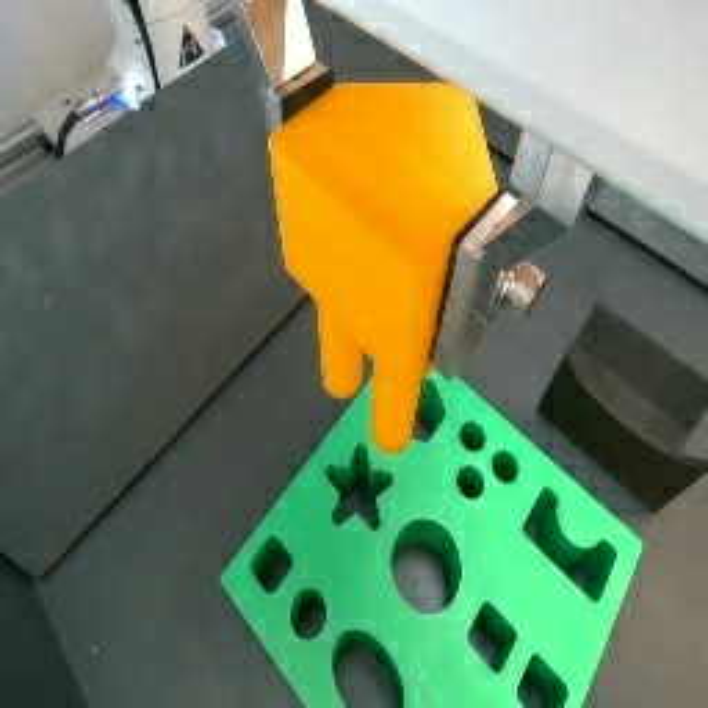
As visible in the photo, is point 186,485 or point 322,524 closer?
point 322,524

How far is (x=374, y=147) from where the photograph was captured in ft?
0.423

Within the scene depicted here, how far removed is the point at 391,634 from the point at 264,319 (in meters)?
0.286

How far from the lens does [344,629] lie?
0.310 m

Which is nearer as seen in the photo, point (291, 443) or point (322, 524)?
point (322, 524)

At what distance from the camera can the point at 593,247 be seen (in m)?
0.525

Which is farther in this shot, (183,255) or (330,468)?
(183,255)

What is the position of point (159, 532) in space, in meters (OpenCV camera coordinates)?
(-0.171, 0.121, 0.396)

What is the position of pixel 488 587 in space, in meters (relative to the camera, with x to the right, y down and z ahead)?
(0.106, 0.128, 0.319)

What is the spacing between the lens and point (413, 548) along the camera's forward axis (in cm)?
38.1

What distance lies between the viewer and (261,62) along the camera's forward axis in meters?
0.129

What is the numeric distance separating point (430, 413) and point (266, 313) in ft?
0.661

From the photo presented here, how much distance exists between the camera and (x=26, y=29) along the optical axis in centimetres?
79.8

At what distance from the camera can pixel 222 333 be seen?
0.489 metres

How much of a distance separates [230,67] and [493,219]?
741 millimetres

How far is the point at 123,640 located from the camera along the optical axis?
358 mm

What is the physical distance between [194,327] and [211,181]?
19.3cm

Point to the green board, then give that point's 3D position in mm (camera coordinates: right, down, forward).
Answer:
(568, 654), at (155, 155, 298)
